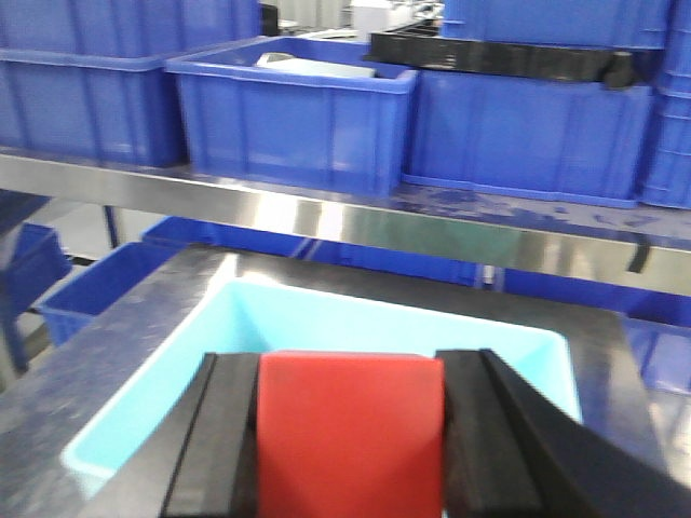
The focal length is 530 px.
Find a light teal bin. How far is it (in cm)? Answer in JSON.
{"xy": [248, 315], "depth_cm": 53.8}
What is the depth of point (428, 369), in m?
0.10
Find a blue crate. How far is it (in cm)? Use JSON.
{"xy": [317, 132], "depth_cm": 75.6}
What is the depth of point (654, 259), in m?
0.64
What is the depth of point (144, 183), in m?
0.79
